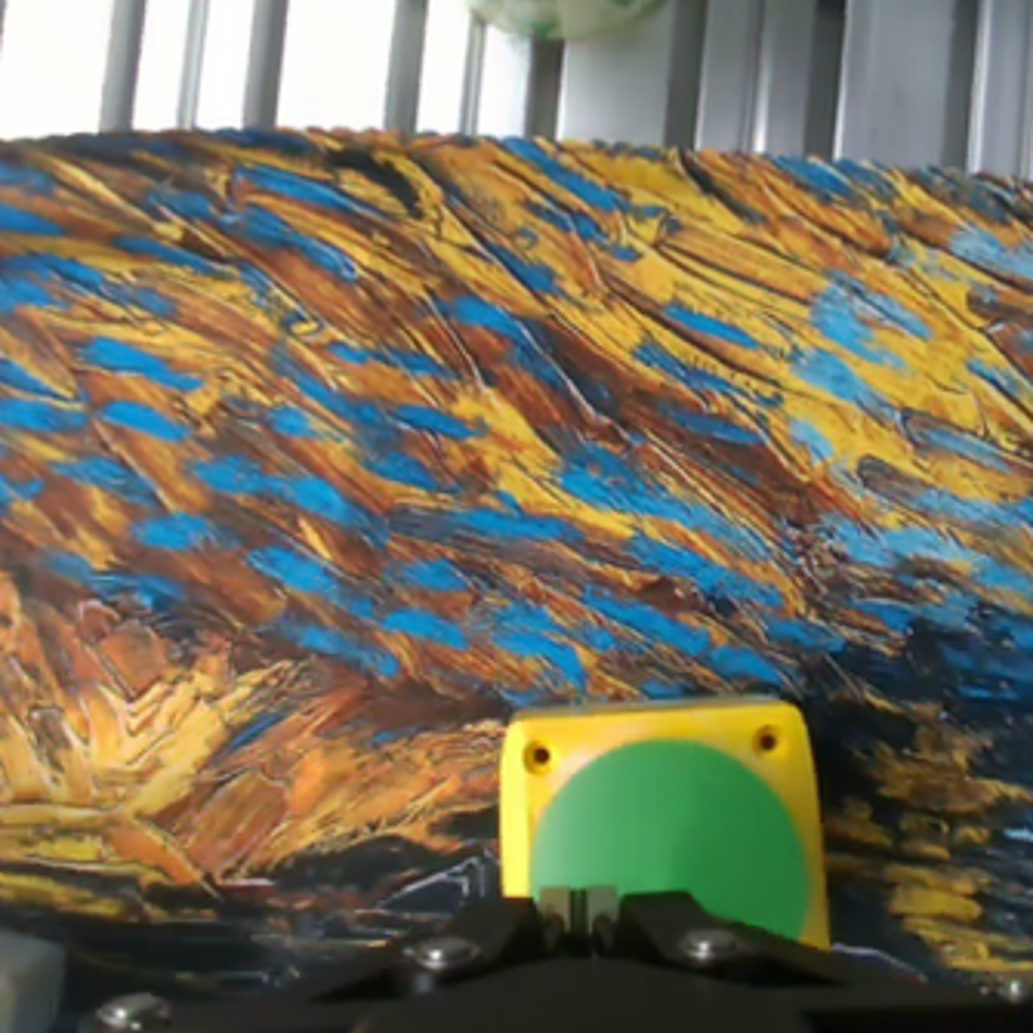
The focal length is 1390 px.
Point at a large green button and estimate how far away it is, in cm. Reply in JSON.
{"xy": [667, 818], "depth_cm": 29.8}
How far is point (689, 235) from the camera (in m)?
0.395
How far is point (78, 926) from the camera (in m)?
0.377
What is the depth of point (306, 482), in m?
0.388
